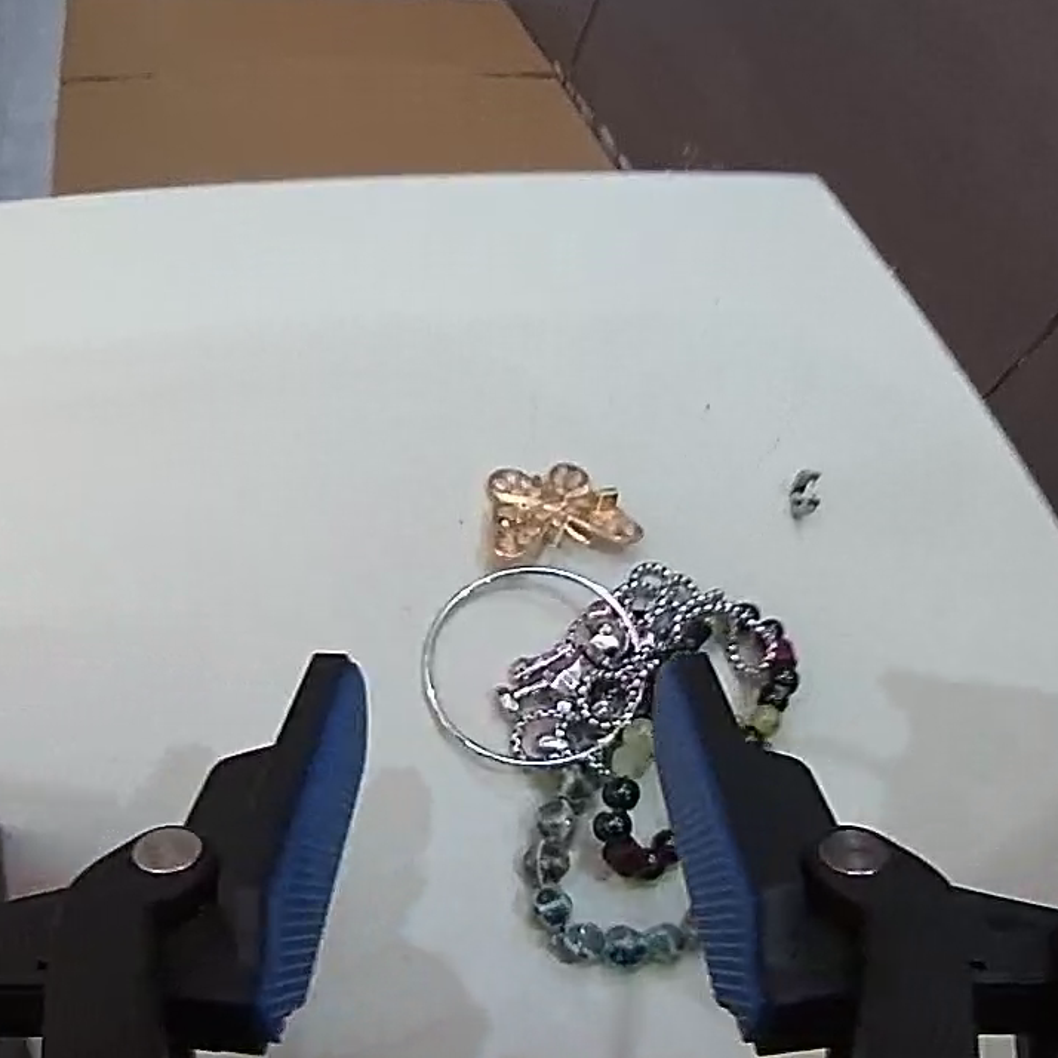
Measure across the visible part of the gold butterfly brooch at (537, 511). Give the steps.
True size ≈ 3.6 cm
Opposite edges: (488, 519), (620, 500)
Size in pixels = √((620 − 488)² + (519 − 500)²) = 133 px
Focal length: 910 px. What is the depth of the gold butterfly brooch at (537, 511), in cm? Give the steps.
Distance from the camera = focal length × true size / size in pixels = 910 × 3.6 / 133 = 24.6 cm
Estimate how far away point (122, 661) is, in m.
0.181
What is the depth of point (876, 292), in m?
0.337
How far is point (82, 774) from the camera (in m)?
0.164
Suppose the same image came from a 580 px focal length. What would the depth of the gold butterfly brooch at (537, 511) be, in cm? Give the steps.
Distance from the camera = focal length × true size / size in pixels = 580 × 3.6 / 133 = 15.7 cm
